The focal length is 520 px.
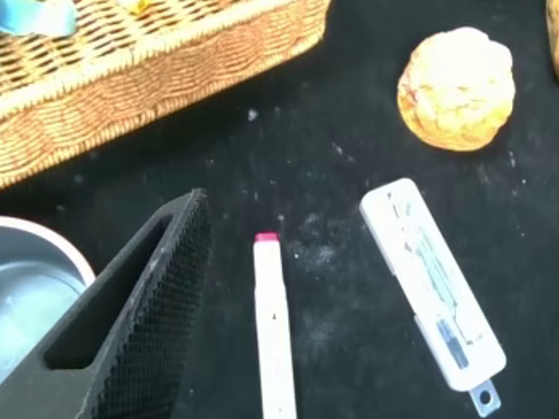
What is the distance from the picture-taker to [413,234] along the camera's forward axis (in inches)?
11.79

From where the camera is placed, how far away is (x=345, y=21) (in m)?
0.357

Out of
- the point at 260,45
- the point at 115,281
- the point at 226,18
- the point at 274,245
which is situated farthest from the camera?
the point at 260,45

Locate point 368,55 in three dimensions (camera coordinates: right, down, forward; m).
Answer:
(0.061, -0.105, 0.350)

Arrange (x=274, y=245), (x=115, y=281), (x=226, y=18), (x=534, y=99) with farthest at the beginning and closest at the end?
(x=534, y=99) → (x=274, y=245) → (x=226, y=18) → (x=115, y=281)

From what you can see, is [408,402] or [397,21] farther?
[397,21]

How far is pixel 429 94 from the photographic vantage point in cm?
30.6

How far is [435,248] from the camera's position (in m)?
0.298

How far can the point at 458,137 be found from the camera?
31.8 centimetres

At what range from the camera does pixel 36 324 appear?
10.61 inches

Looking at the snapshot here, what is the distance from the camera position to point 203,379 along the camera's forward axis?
0.272m

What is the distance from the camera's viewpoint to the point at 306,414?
0.891ft

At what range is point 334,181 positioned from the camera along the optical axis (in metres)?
0.317

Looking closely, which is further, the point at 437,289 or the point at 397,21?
the point at 397,21

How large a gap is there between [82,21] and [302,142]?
14.1 centimetres

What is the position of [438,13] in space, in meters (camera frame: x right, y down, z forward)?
(0.118, -0.145, 0.371)

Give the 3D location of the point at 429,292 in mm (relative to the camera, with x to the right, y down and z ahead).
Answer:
(87, 48, 289)

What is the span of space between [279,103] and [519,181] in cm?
16.9

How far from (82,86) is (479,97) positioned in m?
0.212

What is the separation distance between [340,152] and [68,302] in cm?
17.1

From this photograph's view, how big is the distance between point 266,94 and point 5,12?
0.453ft

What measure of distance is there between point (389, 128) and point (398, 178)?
3.5 centimetres

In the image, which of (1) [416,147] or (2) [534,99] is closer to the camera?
(1) [416,147]
